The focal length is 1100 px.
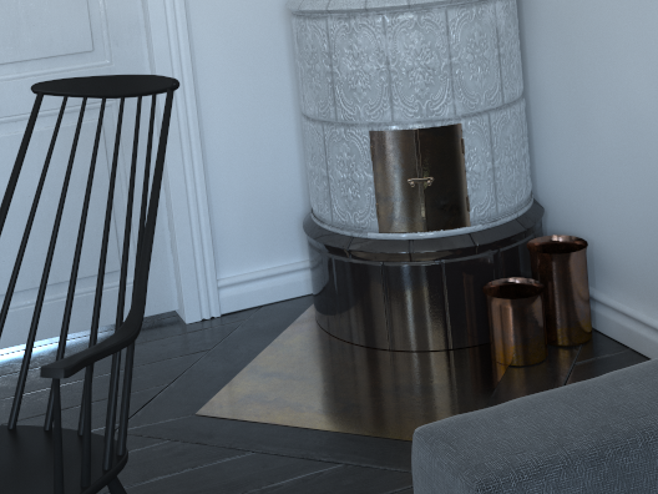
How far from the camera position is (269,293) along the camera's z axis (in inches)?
152

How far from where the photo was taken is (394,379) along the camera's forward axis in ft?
10.5

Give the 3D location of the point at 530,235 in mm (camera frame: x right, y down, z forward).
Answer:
(609, -41, 3421)

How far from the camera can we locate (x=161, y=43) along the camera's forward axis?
3475 millimetres

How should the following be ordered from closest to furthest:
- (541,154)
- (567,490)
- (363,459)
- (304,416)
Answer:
(567,490) → (363,459) → (304,416) → (541,154)

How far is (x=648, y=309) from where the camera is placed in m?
3.18

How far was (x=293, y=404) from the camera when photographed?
3110mm

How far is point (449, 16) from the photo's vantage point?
3.10 m

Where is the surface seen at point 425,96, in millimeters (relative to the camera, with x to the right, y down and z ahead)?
(279, -429, 3158)

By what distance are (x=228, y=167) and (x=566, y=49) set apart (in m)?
1.18

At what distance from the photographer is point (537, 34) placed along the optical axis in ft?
11.0

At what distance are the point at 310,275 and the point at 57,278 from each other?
2.71 ft

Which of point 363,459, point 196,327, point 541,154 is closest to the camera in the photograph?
point 363,459

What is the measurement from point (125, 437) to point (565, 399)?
841 mm

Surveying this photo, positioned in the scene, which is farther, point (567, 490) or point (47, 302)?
point (47, 302)

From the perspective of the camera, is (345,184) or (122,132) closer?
(345,184)

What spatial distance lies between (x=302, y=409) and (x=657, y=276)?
3.37ft

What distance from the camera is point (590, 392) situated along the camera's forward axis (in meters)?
1.92

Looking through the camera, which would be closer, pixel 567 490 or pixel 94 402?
pixel 567 490

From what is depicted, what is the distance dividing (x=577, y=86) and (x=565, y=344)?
743 mm

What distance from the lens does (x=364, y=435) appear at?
9.56 feet

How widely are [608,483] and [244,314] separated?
2130 mm

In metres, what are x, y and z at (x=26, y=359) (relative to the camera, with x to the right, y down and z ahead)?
(-0.64, 0.24, 2.38)
